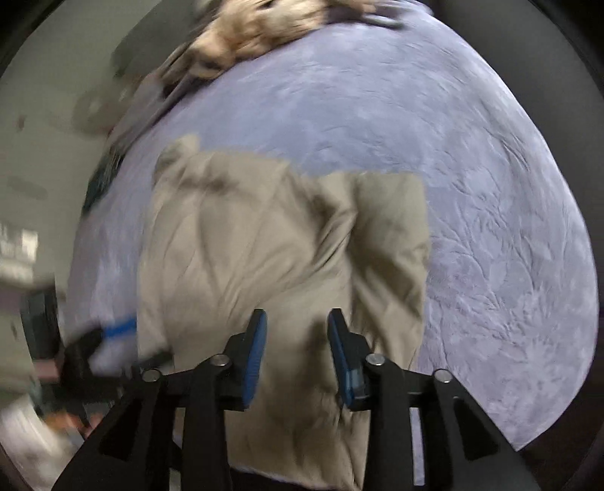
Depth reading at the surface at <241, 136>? About 372 mm.
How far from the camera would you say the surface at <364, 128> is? About 263 mm.
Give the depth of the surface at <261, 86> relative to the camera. About 396 mm.
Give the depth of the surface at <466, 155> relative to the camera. About 197 mm.
